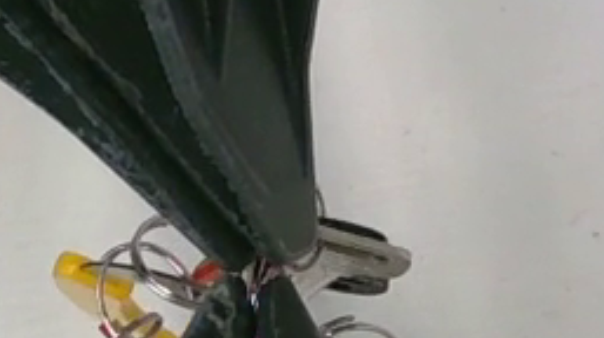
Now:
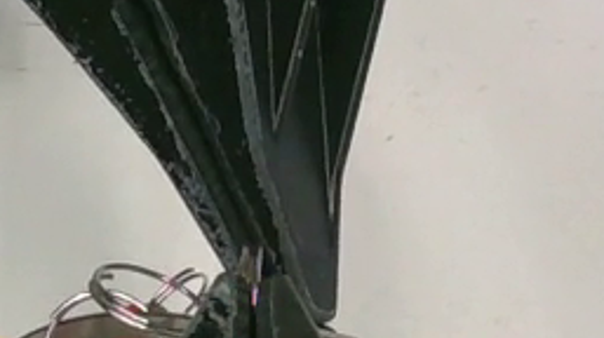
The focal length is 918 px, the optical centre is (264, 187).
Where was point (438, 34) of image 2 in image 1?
out of view
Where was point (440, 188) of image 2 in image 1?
out of view
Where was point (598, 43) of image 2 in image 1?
out of view
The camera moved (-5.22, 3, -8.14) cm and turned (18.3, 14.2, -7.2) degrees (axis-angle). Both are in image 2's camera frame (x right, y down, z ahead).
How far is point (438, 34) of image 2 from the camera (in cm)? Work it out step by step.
Match in image 1: out of view, so can't triangulate
Estimated depth ≈ 64.8 cm
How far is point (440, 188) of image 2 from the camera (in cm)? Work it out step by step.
Match in image 1: out of view, so can't triangulate
Estimated depth ≈ 55.4 cm
